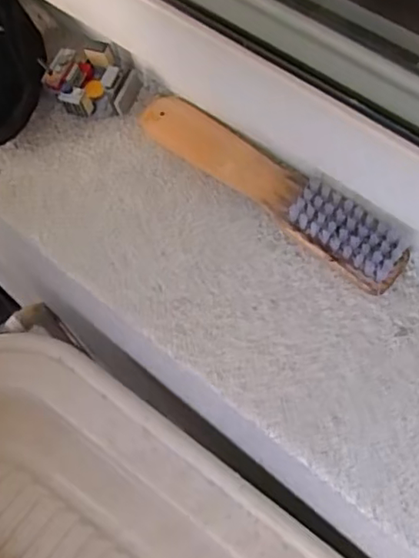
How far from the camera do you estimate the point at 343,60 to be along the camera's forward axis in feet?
0.987

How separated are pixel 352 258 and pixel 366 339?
4.9 cm

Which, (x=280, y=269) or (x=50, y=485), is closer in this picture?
(x=280, y=269)

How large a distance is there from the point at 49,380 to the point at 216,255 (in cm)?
19.5

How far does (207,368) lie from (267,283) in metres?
0.063

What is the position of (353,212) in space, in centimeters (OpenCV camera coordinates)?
(8.6, -3.9, 34.3)

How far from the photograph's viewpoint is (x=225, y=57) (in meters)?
0.327

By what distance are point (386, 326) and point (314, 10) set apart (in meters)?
0.191

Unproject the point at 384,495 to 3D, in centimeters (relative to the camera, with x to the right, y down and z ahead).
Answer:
(9.2, 11.2, 31.8)

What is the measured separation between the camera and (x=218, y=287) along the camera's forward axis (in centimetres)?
37.6

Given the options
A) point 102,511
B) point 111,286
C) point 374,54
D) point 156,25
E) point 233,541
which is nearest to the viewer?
point 374,54

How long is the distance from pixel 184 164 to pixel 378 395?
196 millimetres

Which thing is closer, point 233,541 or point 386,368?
point 386,368

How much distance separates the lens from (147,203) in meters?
0.404

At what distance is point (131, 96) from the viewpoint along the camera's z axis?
437mm

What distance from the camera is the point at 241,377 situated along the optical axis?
355 mm

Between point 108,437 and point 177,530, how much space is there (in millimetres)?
106

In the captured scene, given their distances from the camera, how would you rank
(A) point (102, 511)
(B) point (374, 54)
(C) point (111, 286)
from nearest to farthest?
(B) point (374, 54) → (C) point (111, 286) → (A) point (102, 511)

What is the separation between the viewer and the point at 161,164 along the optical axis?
408mm

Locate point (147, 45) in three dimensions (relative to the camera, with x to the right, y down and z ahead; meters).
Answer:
(-0.041, -0.153, 0.374)

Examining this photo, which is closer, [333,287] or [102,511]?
[333,287]

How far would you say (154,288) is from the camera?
38.2 cm

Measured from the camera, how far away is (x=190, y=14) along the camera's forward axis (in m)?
0.320
